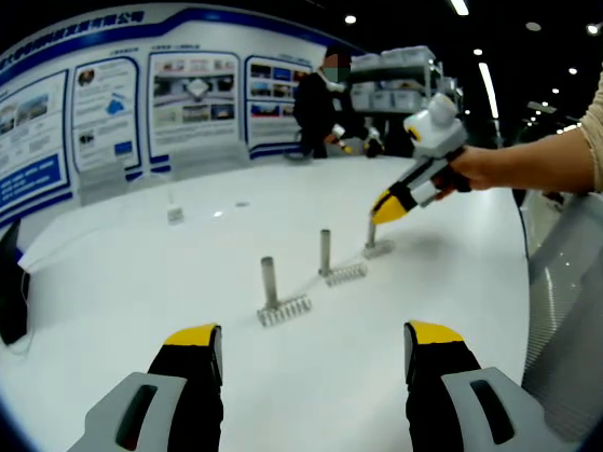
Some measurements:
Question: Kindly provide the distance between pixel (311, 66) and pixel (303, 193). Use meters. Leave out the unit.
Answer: 2.517

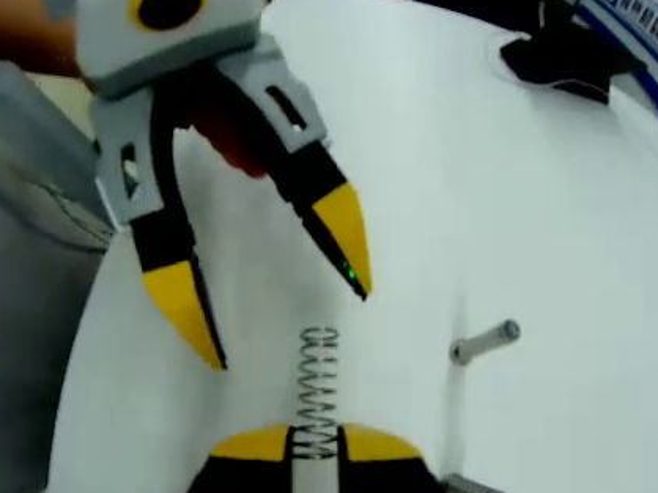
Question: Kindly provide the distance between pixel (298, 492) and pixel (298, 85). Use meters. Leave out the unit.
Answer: 0.204

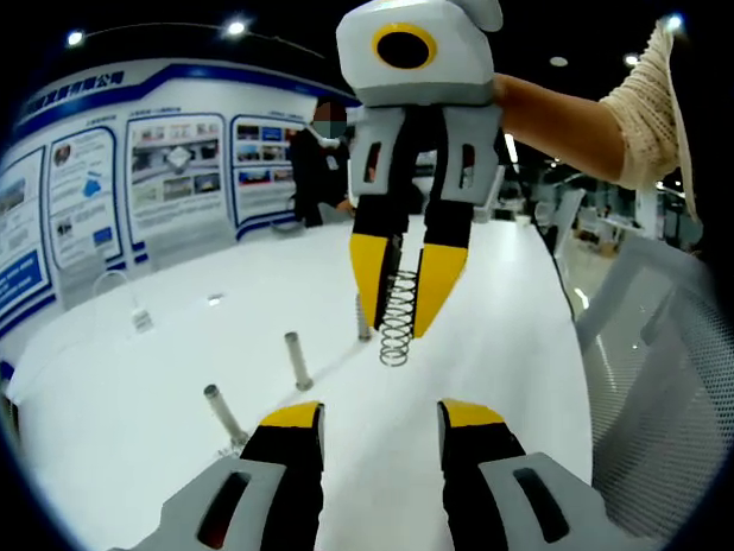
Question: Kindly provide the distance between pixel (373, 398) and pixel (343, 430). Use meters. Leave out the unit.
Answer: 0.042

